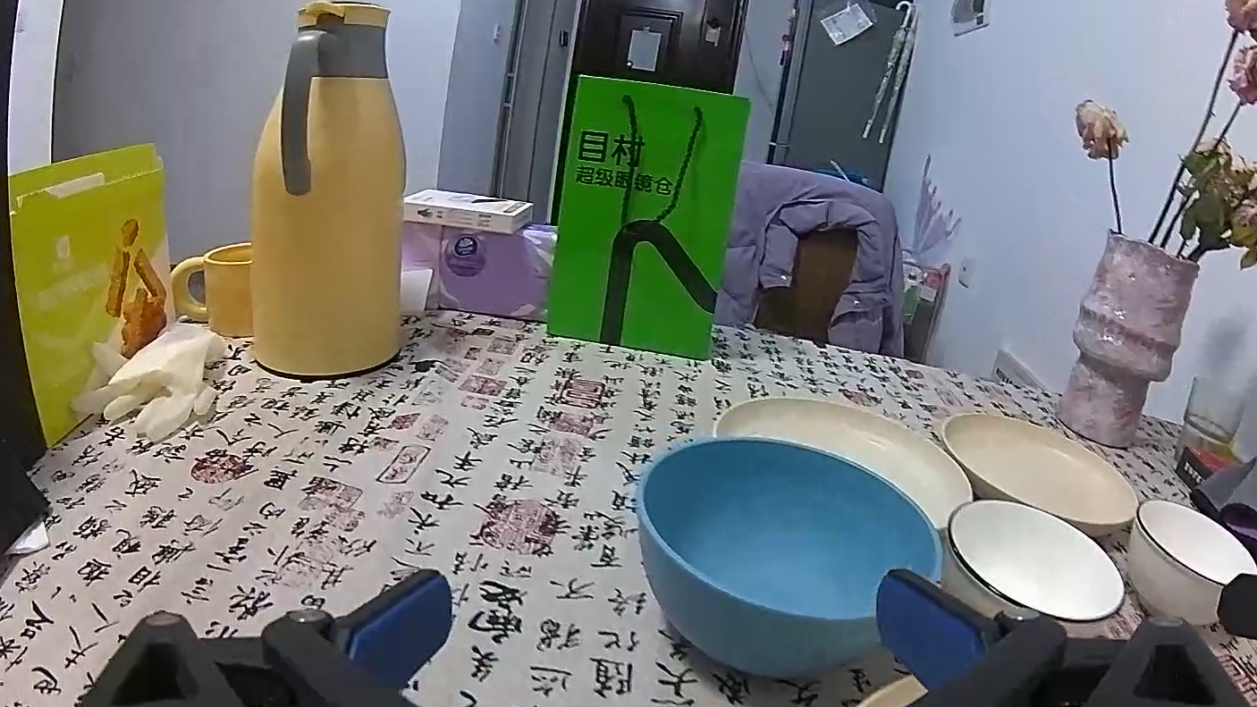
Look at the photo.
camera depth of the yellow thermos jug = 17.9 in
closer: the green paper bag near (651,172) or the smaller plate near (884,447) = the smaller plate
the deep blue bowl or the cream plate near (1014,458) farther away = the cream plate
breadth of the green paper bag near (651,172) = 6.8 in
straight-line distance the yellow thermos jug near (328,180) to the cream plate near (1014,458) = 25.9 in
